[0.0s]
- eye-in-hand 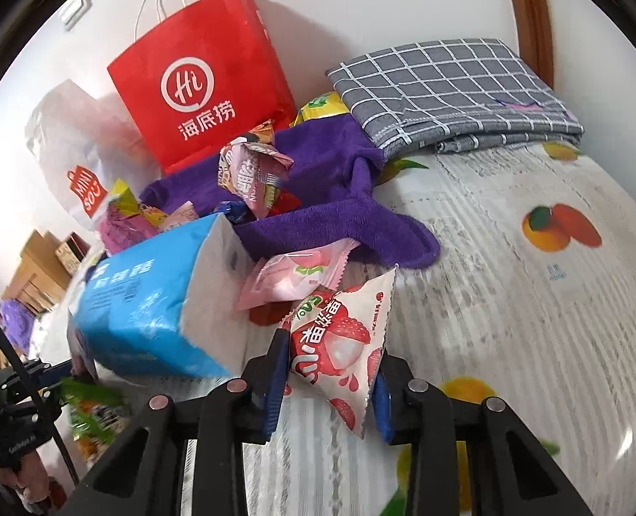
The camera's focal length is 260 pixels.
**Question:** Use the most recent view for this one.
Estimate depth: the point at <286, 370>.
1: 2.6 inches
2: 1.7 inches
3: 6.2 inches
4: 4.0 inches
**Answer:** 4

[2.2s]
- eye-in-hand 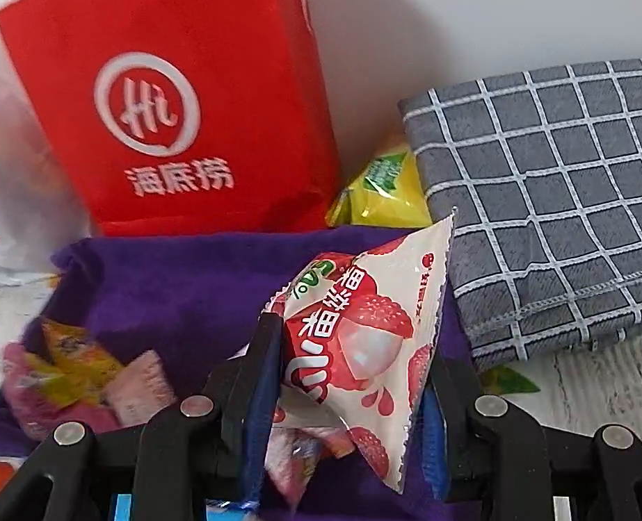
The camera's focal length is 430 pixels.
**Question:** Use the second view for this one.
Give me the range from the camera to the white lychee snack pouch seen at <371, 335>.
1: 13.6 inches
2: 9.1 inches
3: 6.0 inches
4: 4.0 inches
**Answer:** 4

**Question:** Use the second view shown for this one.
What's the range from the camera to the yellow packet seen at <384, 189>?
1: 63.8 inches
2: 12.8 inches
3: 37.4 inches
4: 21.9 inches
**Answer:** 2

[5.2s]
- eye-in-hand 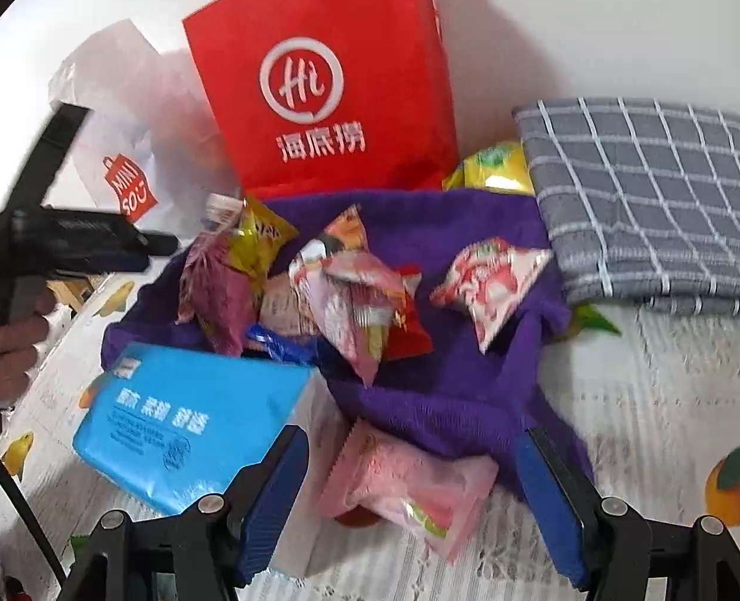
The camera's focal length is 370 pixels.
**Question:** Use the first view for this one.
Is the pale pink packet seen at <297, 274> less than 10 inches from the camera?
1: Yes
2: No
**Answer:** 1

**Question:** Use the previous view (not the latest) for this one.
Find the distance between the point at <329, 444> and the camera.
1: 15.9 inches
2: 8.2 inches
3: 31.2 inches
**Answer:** 2

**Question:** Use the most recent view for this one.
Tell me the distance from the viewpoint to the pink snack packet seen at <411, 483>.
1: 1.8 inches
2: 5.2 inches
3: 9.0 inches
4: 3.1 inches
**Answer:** 2

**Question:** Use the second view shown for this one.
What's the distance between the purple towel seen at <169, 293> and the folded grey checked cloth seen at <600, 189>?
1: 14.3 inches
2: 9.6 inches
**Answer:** 1

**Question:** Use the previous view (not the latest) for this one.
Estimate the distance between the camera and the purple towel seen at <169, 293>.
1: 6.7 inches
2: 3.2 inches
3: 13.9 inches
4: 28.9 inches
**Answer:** 3

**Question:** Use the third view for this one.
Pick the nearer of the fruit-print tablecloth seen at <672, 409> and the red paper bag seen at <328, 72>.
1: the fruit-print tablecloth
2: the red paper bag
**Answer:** 1

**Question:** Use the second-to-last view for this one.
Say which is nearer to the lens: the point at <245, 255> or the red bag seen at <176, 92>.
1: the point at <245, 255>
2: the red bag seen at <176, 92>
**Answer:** 2

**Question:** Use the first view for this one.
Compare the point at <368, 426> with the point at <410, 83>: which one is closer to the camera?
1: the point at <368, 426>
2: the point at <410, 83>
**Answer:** 1

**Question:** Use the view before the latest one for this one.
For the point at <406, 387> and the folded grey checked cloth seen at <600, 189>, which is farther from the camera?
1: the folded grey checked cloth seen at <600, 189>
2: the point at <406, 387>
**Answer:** 1

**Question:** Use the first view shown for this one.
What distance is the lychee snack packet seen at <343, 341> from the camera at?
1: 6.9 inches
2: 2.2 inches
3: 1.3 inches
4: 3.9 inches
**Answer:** 4

